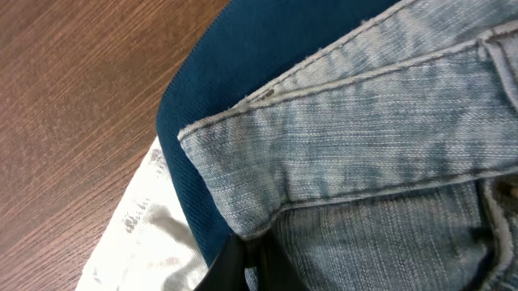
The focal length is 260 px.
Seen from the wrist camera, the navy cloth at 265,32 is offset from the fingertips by 0.3 cm to the right.
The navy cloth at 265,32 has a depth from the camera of 10.4 cm.
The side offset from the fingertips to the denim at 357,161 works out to 3.7 cm to the right.
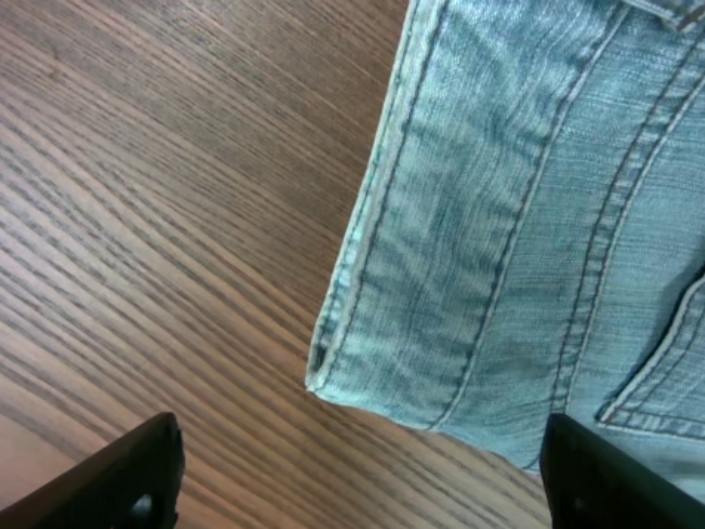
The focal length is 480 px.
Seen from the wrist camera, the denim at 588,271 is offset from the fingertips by 8.2 cm to the right.
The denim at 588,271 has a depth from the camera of 17.6 cm.
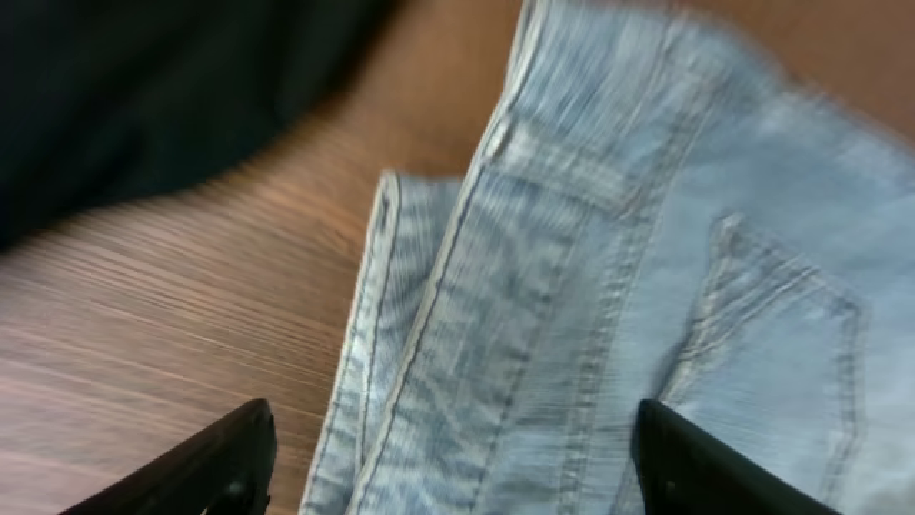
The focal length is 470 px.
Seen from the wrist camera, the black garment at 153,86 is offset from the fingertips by 8.2 cm to the left.
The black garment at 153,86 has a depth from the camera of 12.5 cm.
